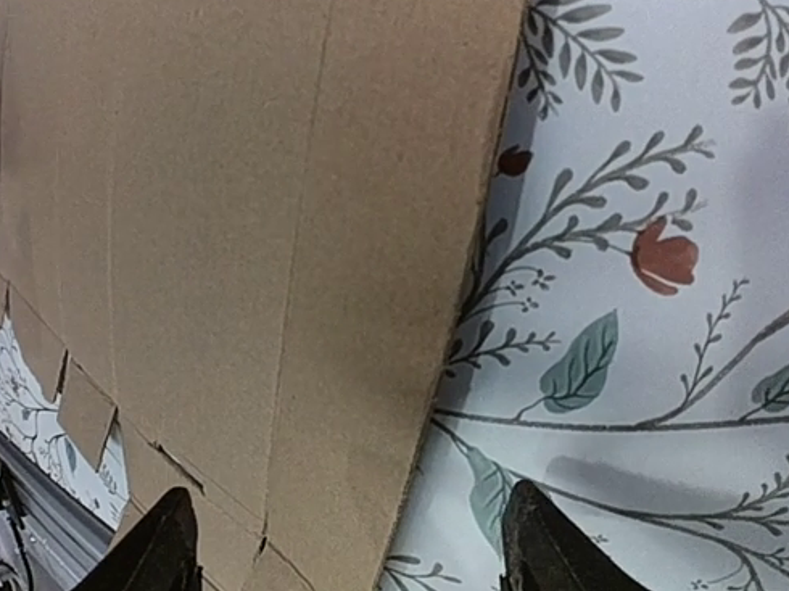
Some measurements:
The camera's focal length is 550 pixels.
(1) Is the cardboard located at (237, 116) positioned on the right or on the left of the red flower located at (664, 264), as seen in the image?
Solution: Left
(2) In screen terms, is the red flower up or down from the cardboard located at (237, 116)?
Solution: Down
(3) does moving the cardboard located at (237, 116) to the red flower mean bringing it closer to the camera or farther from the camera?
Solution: Closer
